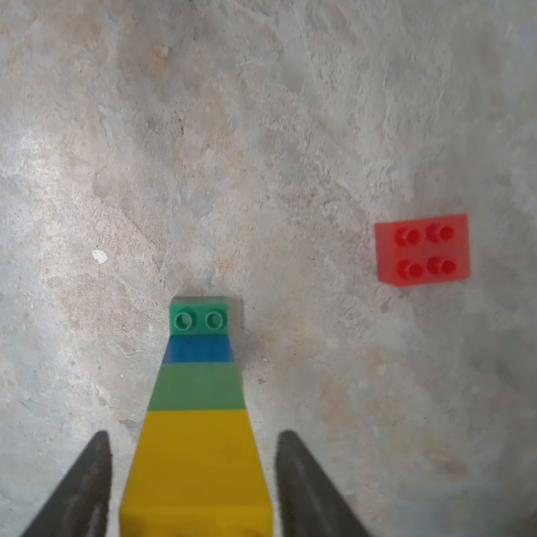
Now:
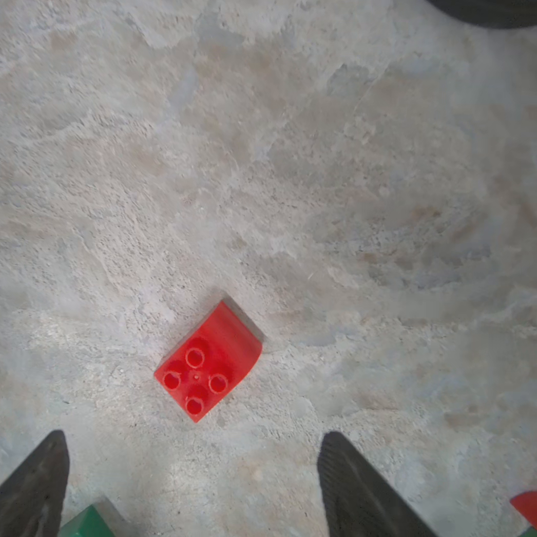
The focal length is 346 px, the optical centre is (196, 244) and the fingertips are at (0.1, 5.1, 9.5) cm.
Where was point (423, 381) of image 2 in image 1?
out of view
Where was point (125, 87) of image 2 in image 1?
out of view
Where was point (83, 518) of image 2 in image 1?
[210, 303]
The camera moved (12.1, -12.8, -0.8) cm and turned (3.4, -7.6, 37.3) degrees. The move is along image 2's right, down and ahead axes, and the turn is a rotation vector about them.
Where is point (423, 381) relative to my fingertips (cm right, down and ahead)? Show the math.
Same point in image 1: out of view, so can't triangulate
Depth by eye: about 17.7 cm
Right of the camera: about 11.7 cm
Down from the camera: about 6.5 cm
From the fingertips = (right, down, depth) - fingertips = (11.7, 6.5, 17.7) - (0.1, 5.1, 9.5) = (11.6, 1.4, 8.2) cm
Would the fingertips close on that exact spot? no
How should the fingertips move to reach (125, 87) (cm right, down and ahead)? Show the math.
Same point in image 1: out of view, so can't triangulate
Depth by eye: about 18.6 cm
Right of the camera: about -3.8 cm
Down from the camera: about -7.9 cm
From the fingertips = (right, down, depth) - fingertips = (-3.8, -7.9, 18.6) - (0.1, 5.1, 9.5) = (-3.9, -13.0, 9.1) cm
Would the fingertips close on that exact spot? no
